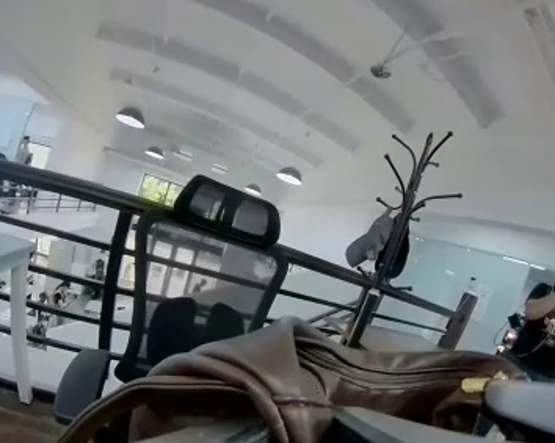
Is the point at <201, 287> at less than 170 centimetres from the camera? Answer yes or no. Yes.
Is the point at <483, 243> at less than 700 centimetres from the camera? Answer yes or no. Yes.
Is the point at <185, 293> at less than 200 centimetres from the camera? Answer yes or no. Yes.
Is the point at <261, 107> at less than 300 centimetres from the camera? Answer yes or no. No.
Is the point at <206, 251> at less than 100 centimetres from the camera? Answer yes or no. Yes.
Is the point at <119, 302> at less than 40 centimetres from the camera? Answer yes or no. No.
